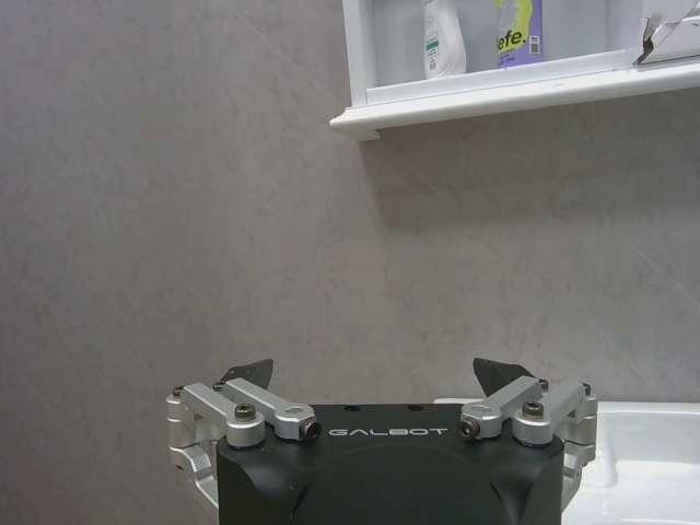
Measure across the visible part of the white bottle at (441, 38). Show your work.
Physical span ≈ 4.0 cm
Edge pixels: (424, 39), (461, 38)
Span in the image = √((461 − 424)² + (39 − 38)²) = 37 px
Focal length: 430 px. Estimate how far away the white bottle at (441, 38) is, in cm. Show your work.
Distance from the camera = focal length × physical span ÷ span in the image = 430 × 4.0 ÷ 37 = 46.5 cm
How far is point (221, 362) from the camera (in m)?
0.703
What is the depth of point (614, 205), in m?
0.521
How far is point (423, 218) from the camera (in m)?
0.579
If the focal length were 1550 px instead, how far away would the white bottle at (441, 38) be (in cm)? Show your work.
Distance from the camera = focal length × physical span ÷ span in the image = 1550 × 4.0 ÷ 37 = 167.6 cm
